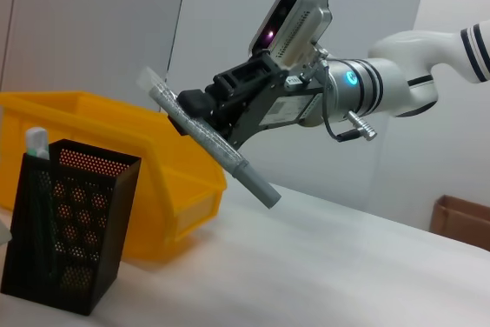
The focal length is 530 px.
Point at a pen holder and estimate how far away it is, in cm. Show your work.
Location: (73, 230)
Edge pixels: (51, 306), (85, 145)
Size in pixels = √((85 − 51)² + (306 − 145)²) = 165 px
True size ≈ 13.2 cm
Depth = focal length × true size / size in pixels = 530 × 13.2 / 165 = 42.4 cm
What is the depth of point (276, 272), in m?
0.56
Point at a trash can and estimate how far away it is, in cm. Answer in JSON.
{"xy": [160, 171], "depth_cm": 48.5}
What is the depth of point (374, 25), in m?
0.89
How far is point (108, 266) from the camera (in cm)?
42.9
